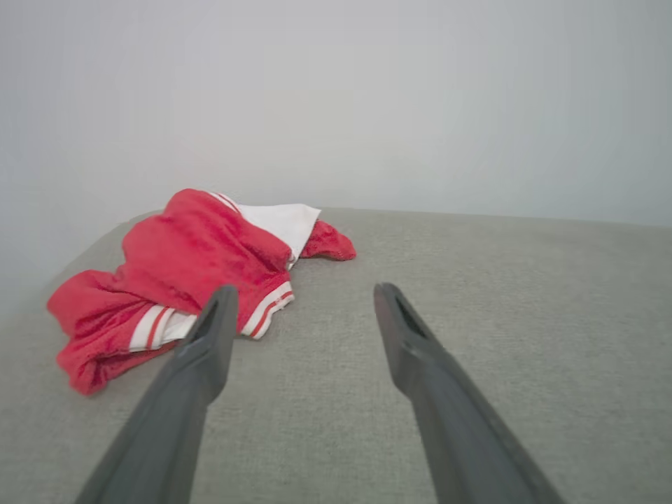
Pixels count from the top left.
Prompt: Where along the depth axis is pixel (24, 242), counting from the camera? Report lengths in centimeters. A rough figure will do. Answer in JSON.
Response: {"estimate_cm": 71}

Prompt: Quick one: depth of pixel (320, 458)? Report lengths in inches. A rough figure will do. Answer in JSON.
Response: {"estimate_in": 8}

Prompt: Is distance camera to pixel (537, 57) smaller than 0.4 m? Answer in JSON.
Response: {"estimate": false}

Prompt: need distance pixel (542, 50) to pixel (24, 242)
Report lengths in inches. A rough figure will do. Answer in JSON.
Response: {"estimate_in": 43}

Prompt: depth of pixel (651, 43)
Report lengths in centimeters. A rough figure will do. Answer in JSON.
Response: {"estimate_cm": 56}

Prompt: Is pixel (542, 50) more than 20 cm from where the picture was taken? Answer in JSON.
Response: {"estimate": true}

